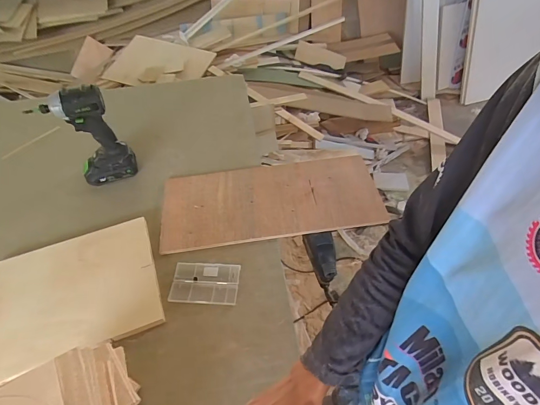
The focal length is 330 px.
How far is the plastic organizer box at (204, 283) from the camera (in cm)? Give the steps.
Edge pixels: (172, 282), (238, 286)
Real size ~ 12.8 cm
Size in pixels = sqrt((238 - 172)**2 + (286 - 282)**2) = 66 px
Distance = focal length * real size / size in pixels = 330 * 12.8 / 66 = 64.0 cm
